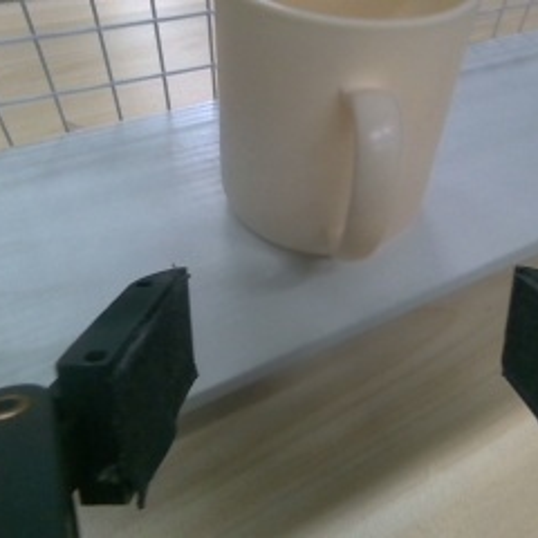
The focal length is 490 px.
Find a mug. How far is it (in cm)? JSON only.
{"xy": [330, 124], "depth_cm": 14.1}
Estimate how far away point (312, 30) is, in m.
0.12
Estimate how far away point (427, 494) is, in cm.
15.3
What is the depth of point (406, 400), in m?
0.17
